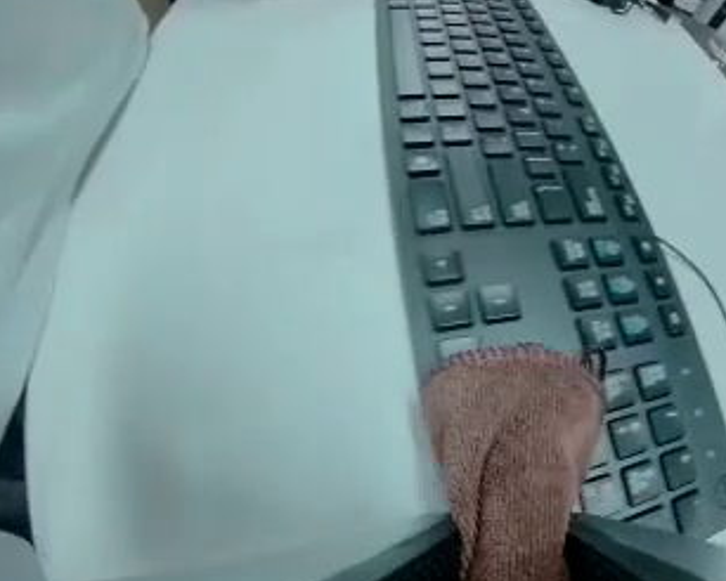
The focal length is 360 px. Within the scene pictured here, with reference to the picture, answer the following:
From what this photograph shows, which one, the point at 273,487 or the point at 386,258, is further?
the point at 386,258

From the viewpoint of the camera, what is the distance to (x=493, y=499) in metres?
0.082

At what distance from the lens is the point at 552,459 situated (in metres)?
0.081

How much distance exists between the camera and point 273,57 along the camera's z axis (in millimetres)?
242

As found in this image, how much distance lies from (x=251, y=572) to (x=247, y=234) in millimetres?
140

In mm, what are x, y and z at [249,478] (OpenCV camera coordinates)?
(-47, 68, 131)

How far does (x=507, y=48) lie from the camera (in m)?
0.212

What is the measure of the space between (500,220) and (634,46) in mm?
329

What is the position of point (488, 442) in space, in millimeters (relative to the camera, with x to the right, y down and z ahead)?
(33, 43, 91)

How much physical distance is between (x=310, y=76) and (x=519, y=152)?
144 millimetres

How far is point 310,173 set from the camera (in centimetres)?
19.0

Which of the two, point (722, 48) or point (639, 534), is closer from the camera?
point (639, 534)

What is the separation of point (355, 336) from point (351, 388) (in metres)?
0.021

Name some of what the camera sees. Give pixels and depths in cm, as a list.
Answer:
- cloth (514, 442): 8.7 cm
- keyboard (502, 145): 16.7 cm

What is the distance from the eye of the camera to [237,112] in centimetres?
21.8

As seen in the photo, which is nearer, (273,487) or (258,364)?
(273,487)

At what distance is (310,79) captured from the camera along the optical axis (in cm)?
22.8

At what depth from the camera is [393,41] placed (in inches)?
8.65
